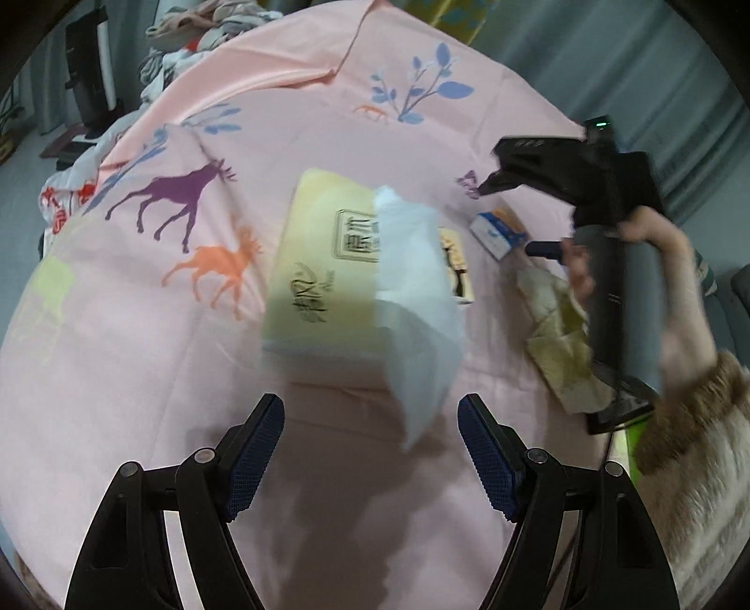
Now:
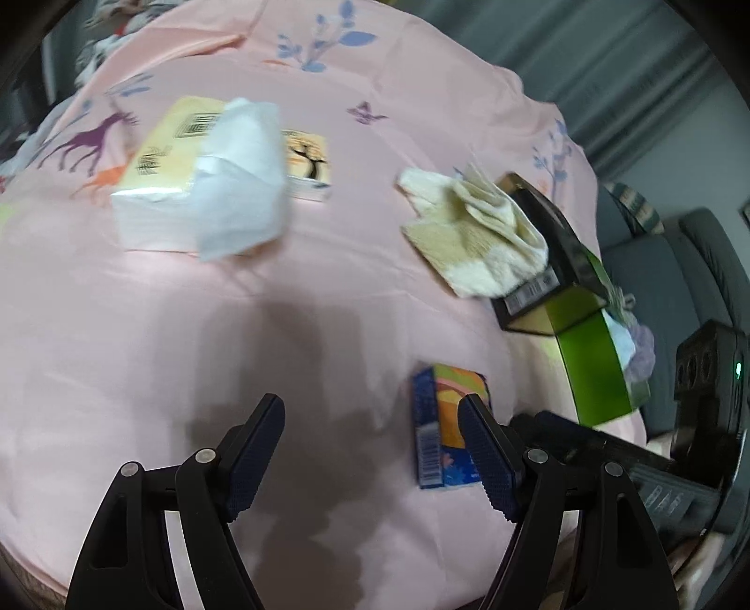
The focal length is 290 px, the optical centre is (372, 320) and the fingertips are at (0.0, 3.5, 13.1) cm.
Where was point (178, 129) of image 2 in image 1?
[335, 242]
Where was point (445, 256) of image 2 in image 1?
[562, 376]
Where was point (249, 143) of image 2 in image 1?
[426, 279]
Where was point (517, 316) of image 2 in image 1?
[606, 424]
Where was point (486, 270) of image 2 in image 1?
[592, 390]
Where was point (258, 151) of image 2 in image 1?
[436, 292]
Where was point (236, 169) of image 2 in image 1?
[419, 323]
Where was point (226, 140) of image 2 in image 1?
[400, 271]
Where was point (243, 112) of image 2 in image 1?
[413, 228]
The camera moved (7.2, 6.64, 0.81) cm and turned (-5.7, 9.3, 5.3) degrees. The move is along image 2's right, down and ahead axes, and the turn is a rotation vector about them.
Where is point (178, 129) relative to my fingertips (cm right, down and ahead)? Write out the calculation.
In image 1: (335, 242)
Lens distortion: too large to triangulate
Depth by eye: about 11.6 cm
Right of the camera: about -11.6 cm
Down from the camera: about -11.4 cm
Offset = (right, down, depth) - fingertips = (-11.6, -11.4, 11.6) - (0.0, 3.5, 13.1) = (-11.6, -14.9, -1.5) cm
Would the fingertips close on that exact spot? no
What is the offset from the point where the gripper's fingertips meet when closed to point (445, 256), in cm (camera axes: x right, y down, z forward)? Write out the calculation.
In image 1: (562, 376)
Lens distortion: too large to triangulate
Depth by eye: about 23.0 cm
Right of the camera: about 6.1 cm
Down from the camera: about -5.3 cm
Offset = (right, down, depth) - fingertips = (6.1, -5.3, 23.0) - (0.0, 3.5, 13.1) = (6.1, -8.8, 9.9) cm
Would the fingertips close on that exact spot? no
